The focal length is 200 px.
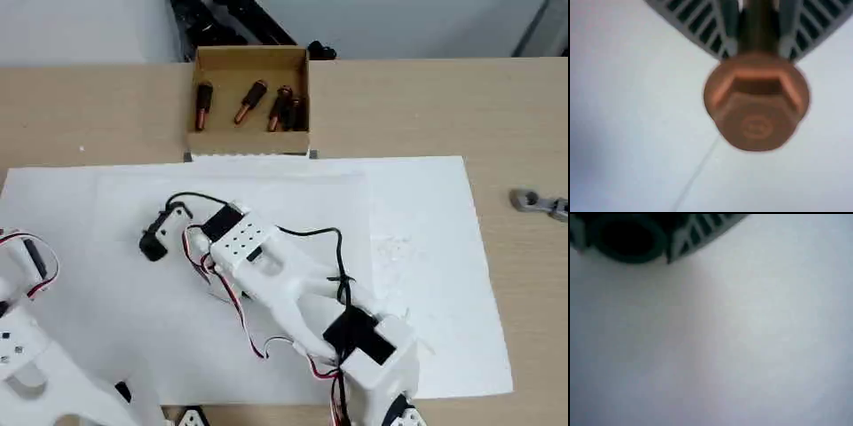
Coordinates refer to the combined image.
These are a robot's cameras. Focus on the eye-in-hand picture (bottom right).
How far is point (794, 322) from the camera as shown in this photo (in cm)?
14.4

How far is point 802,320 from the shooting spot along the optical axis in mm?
143

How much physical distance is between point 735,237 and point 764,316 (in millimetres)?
58

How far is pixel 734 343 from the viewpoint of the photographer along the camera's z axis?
15.2cm

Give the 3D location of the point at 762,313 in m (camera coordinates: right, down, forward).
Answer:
(0.038, -0.002, 0.143)

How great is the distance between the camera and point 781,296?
13.7 cm

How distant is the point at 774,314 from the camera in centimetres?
14.2

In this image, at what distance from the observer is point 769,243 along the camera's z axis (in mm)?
125

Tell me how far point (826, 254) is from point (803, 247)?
0.050ft

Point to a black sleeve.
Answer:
(627,256)

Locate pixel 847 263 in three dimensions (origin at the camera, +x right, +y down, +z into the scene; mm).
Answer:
(87, -34, 127)

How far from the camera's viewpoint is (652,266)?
12.7 cm

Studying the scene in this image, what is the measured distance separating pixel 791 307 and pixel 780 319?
0.036ft

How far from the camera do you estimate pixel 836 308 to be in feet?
0.46
